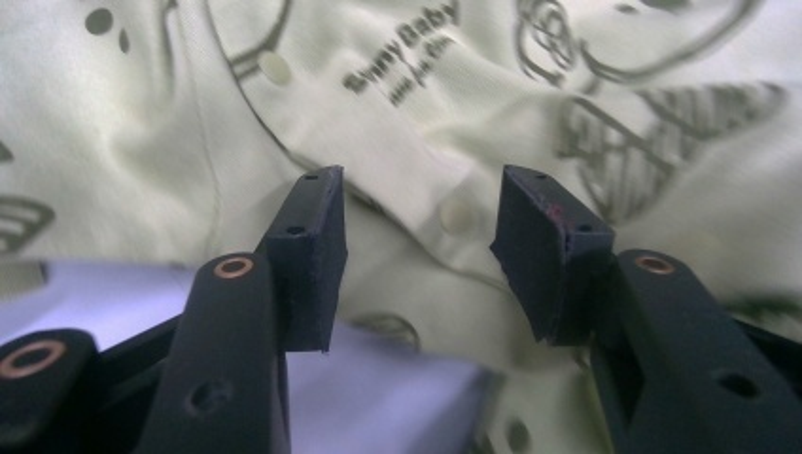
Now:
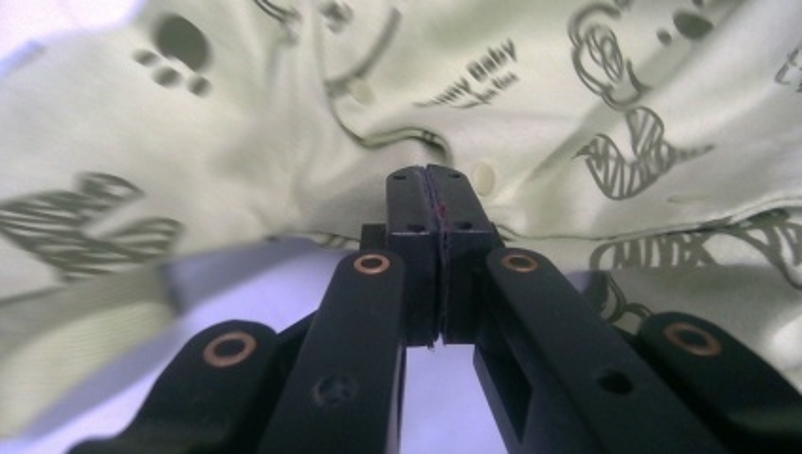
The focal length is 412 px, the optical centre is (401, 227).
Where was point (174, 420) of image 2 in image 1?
on the gripper
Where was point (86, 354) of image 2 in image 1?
out of view
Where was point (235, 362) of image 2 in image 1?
on the gripper
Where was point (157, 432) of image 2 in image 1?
on the gripper
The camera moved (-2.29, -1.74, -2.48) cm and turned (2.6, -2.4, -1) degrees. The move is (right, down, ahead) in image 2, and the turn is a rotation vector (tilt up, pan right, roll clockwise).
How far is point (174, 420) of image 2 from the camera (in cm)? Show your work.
In image 1: it moves with the camera, so can't triangulate
Depth by eye ≈ 5.1 cm
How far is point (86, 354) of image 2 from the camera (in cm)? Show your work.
In image 1: out of view, so can't triangulate
Depth by eye ≈ 11.8 cm
